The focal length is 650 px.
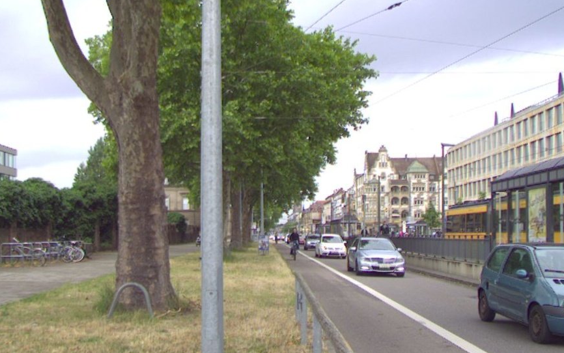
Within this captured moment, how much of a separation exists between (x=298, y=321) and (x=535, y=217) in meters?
10.5

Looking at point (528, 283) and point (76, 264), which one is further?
point (76, 264)

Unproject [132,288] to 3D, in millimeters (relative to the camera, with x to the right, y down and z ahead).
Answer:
(-2483, 1792, 10452)

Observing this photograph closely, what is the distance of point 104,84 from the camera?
10.5 metres

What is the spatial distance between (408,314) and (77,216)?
31396 millimetres

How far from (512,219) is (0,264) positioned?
18372 mm

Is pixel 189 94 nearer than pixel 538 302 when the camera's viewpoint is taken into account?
No

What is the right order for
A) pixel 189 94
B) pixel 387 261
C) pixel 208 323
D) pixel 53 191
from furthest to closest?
pixel 53 191
pixel 189 94
pixel 387 261
pixel 208 323

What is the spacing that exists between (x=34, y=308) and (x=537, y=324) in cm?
818

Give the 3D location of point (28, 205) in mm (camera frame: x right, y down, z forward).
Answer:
(-11626, 1254, 28554)

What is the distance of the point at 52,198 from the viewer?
30.9 metres

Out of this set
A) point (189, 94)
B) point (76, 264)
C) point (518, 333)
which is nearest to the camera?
point (518, 333)

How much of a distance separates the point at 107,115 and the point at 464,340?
6.46m

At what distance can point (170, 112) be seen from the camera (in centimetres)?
2755

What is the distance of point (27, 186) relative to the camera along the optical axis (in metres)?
29.9

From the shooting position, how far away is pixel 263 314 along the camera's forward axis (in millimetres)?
10782

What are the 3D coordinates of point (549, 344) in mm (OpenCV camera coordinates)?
(3671, 2255, 9297)

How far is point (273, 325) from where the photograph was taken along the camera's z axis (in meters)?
9.43

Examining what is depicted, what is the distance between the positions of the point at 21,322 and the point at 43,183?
23622 mm

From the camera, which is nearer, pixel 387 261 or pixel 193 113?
pixel 387 261

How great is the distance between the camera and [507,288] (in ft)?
35.7

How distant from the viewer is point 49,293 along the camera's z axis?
13769 millimetres

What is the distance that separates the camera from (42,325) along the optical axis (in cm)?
904
